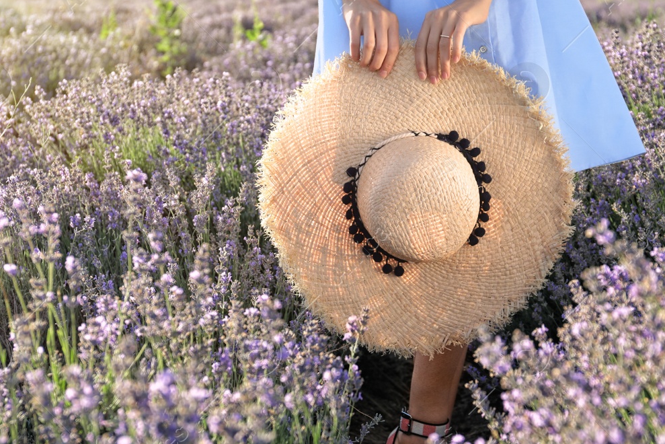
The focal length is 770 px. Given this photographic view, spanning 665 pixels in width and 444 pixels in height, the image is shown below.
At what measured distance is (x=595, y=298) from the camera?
162cm

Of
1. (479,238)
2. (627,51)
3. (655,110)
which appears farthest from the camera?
(627,51)

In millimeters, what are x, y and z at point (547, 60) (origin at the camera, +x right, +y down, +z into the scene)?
(655, -493, 2295)

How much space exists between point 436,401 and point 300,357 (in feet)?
2.01

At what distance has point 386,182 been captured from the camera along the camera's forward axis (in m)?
1.88

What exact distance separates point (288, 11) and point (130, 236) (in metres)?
10.8

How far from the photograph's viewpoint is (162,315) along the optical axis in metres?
1.79

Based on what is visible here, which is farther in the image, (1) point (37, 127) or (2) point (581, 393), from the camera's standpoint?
(1) point (37, 127)

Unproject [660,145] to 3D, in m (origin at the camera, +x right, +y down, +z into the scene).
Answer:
(1.32, -0.31, 3.01)

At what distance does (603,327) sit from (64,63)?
5723mm

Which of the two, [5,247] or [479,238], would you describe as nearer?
[479,238]

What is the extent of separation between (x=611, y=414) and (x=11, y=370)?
4.56 feet

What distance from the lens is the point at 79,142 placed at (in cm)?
392

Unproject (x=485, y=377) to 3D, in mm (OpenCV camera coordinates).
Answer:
(483, 491, 2404)

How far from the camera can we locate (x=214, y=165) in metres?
3.34

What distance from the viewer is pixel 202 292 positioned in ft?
6.23

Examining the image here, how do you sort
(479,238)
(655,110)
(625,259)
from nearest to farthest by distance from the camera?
(625,259)
(479,238)
(655,110)

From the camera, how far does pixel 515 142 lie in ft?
6.87

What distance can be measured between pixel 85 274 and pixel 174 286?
34 cm

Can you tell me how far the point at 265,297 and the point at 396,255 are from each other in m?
0.37

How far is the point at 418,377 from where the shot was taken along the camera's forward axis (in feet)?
7.52

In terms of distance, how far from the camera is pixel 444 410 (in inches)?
90.8

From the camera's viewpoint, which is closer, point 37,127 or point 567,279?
point 567,279
